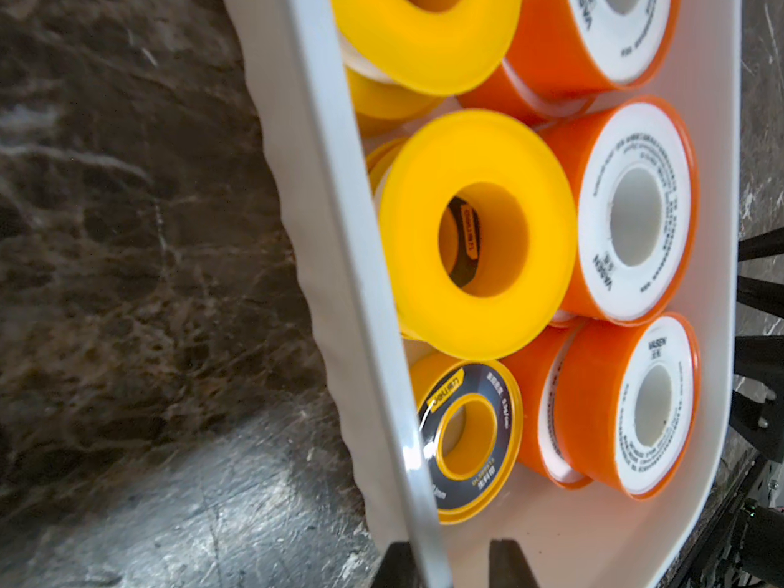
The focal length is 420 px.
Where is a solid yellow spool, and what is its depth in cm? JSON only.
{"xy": [475, 156], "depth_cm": 10.3}
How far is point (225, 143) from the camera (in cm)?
11.0
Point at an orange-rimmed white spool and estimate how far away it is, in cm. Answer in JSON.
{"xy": [625, 150], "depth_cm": 13.5}
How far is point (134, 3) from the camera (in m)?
0.10
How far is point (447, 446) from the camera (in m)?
0.15
